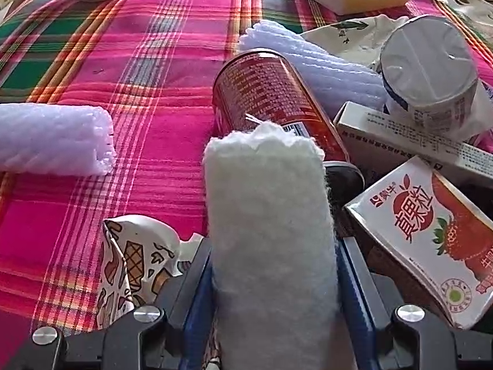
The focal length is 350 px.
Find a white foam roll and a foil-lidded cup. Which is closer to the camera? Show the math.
White foam roll: at (273, 247), depth ≈ 9.6 cm
Foil-lidded cup: at (431, 81), depth ≈ 14.6 cm
Depths: 9.6 < 14.6
Answer: white foam roll
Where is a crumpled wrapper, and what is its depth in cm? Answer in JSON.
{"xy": [131, 258], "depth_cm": 11.4}
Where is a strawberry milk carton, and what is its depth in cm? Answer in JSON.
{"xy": [439, 241], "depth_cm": 12.8}
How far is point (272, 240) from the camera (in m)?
0.10
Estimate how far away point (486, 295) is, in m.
0.11
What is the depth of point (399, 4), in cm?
37.8
